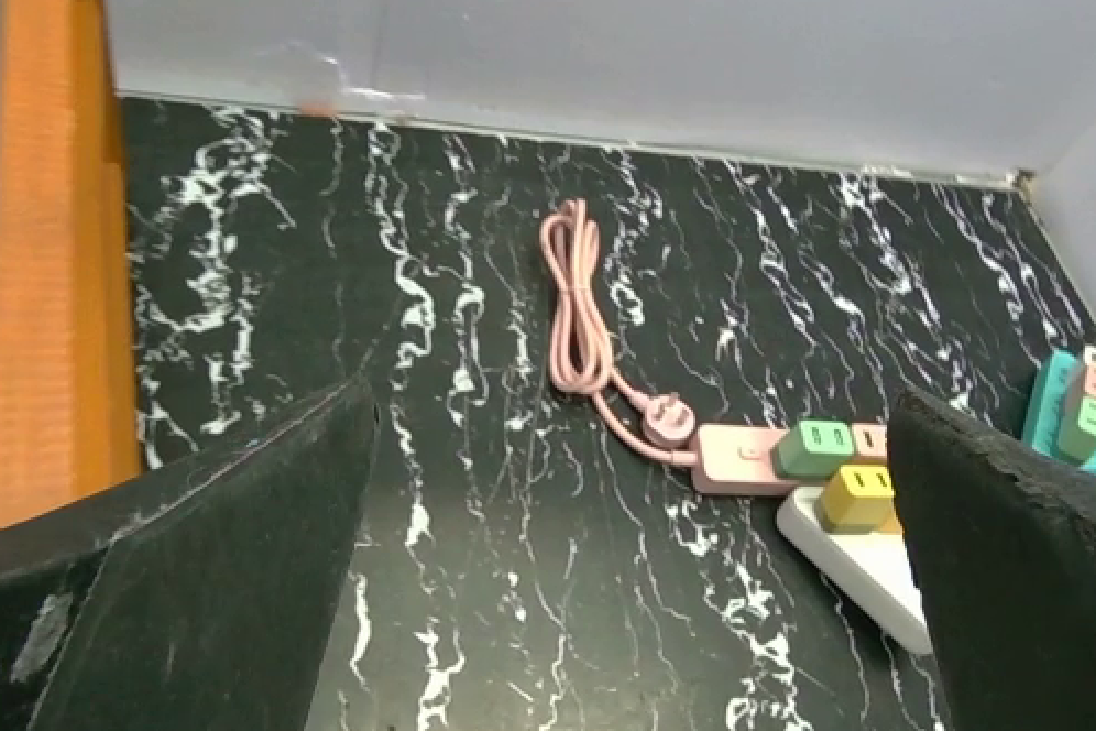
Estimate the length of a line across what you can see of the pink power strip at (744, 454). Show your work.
Actual span: about 4.9 cm
Endpoints: (744, 426), (744, 494)
Span in pixels = 494 - 426 = 68 px
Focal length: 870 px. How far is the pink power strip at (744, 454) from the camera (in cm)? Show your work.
Depth = focal length * actual span / span in pixels = 870 * 4.9 / 68 = 62.7 cm
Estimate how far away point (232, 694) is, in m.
0.098
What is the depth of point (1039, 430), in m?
0.736
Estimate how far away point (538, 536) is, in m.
0.558
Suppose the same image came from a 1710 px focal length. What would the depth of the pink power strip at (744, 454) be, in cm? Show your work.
Depth = focal length * actual span / span in pixels = 1710 * 4.9 / 68 = 123.2 cm
